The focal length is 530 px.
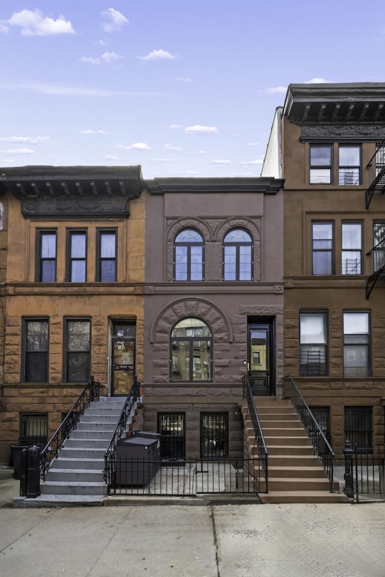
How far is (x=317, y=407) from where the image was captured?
57.9ft

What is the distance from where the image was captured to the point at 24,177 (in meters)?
17.8

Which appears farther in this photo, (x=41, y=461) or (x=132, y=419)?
(x=132, y=419)

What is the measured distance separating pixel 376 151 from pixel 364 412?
8591 mm

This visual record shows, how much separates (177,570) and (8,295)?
485 inches

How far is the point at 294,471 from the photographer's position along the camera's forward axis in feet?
42.5

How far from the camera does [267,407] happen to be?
1611 cm

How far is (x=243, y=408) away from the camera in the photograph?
1600cm

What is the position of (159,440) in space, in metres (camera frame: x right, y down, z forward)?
(-0.97, 4.49, 15.72)

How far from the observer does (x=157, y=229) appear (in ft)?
59.9

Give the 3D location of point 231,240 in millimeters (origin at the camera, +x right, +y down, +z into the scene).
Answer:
(1332, -1642, 18234)

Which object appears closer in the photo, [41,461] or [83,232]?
[41,461]

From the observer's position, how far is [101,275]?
18406 millimetres

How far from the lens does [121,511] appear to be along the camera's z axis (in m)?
11.5

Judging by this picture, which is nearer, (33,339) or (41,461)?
(41,461)

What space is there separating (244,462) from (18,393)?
309 inches

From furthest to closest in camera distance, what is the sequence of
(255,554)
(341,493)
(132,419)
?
(132,419) > (341,493) > (255,554)

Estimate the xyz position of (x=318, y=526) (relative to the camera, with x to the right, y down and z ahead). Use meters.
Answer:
(2.40, 4.55, 10.13)

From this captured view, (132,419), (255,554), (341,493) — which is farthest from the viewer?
(132,419)

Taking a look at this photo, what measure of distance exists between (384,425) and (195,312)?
7.22 metres

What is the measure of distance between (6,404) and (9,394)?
332 mm

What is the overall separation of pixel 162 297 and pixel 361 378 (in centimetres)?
714

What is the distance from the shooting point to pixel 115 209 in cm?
1825
